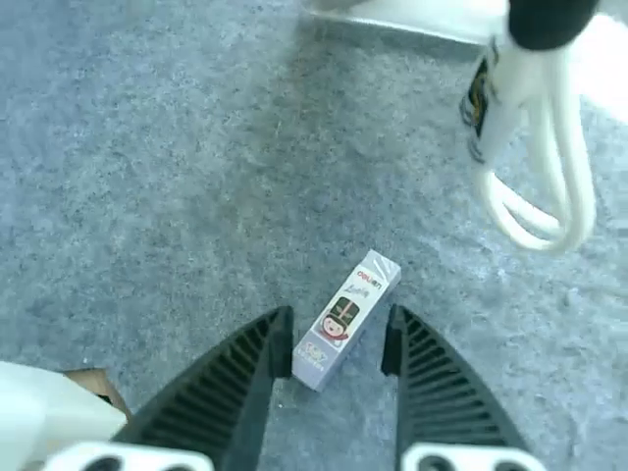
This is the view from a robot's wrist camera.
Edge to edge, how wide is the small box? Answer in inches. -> 0.7 inches
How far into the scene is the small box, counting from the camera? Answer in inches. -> 7.0 inches
